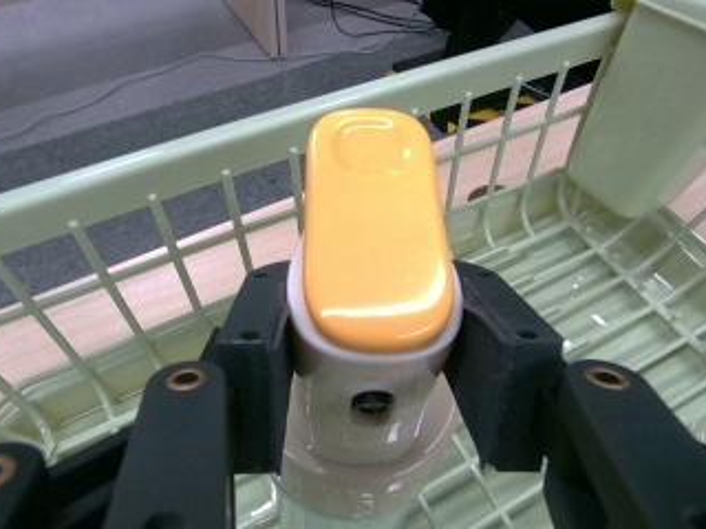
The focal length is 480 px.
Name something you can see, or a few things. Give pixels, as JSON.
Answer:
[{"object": "orange cap", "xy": [371, 225]}]

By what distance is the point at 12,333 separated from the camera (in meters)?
0.29

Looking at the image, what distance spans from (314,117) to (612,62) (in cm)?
15.9

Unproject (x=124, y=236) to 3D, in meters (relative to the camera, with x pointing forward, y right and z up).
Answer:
(1.161, -0.567, 0.068)

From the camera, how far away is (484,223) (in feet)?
1.00

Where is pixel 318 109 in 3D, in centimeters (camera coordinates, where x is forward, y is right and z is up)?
(19.7, -1.4, 6.4)

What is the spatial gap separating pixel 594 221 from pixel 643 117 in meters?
0.10

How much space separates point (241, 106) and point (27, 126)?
63.1 cm

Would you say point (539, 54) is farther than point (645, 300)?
No

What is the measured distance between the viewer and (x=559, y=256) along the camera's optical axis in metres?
0.31

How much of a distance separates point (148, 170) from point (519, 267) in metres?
0.23

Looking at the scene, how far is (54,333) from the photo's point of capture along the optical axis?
0.656 feet

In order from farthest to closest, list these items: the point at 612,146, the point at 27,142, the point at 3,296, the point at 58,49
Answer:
the point at 58,49 > the point at 27,142 > the point at 3,296 > the point at 612,146

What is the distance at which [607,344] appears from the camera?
0.924ft

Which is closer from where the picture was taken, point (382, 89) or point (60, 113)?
point (382, 89)

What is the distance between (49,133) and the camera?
1.35m

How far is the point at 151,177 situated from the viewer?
0.587 feet

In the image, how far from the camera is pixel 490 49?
0.23 m
